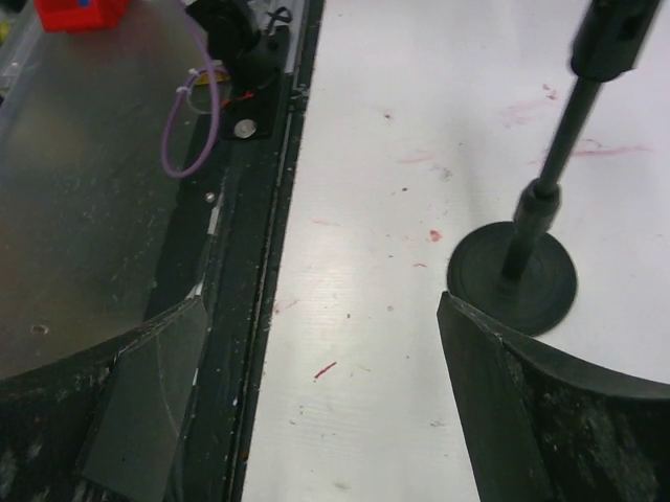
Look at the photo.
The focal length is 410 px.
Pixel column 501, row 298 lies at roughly 36 cm from the camera.
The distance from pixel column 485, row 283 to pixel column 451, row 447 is 14 cm.
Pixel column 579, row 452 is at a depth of 6 cm.
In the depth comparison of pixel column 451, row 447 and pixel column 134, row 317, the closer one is pixel column 451, row 447.
